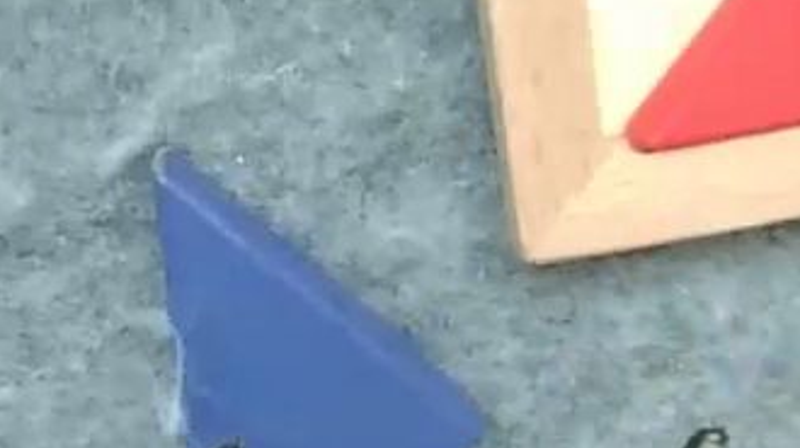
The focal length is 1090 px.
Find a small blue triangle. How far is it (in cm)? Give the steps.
Position in the image: (343, 422)
Opposite edges: (184, 406), (435, 368)
Apparent size = √((435 - 184)² + (406 - 368)²) = 254 px
Real size ≈ 3.0 cm
Distance = focal length · real size / apparent size = 1090 · 3.0 / 254 = 12.9 cm
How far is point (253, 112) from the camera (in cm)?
11.9
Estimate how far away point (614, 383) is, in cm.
13.2
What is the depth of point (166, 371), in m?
0.132
